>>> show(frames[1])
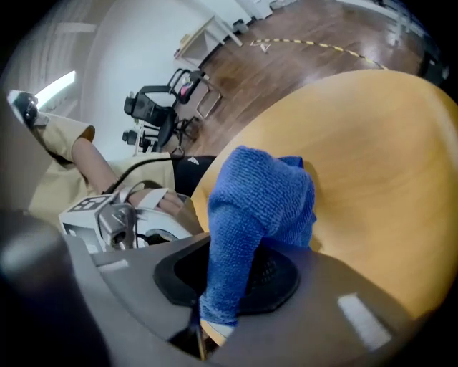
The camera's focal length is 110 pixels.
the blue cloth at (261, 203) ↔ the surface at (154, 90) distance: 167.0 cm
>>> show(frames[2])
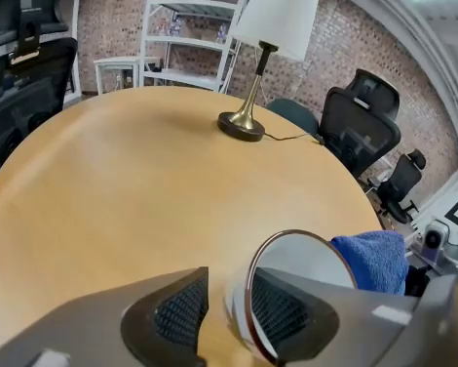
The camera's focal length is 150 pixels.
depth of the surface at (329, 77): 154.0 cm
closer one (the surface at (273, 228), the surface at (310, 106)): the surface at (273, 228)
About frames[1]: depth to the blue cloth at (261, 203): 7.0 cm
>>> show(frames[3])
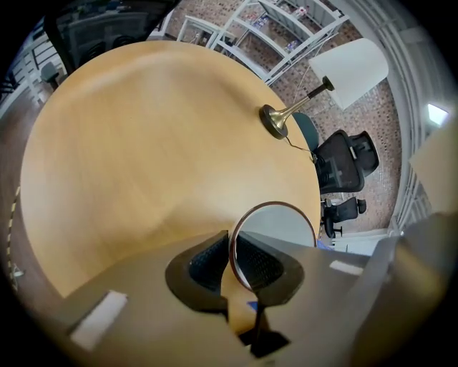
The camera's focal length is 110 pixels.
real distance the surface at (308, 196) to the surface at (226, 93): 45.2 cm
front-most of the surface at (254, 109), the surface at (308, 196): the surface at (254, 109)
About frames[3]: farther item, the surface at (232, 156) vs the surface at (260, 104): the surface at (260, 104)
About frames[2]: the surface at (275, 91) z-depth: 185.0 cm
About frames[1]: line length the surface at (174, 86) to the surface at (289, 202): 158.2 cm
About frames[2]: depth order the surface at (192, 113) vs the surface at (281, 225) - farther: the surface at (192, 113)
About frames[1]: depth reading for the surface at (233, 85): 123.0 cm
